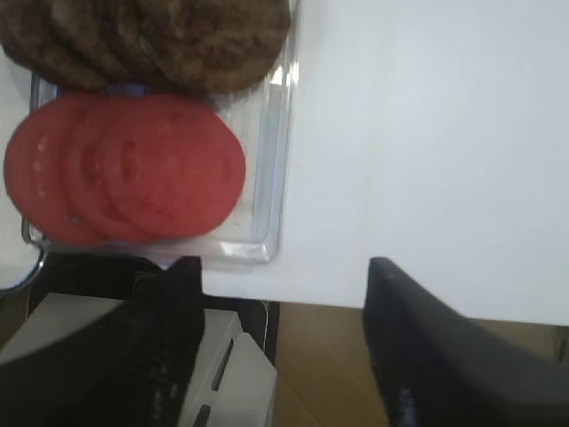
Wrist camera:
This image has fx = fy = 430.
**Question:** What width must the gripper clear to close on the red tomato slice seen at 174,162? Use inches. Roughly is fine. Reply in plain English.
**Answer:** For the red tomato slice seen at 174,162, the width is 3in.

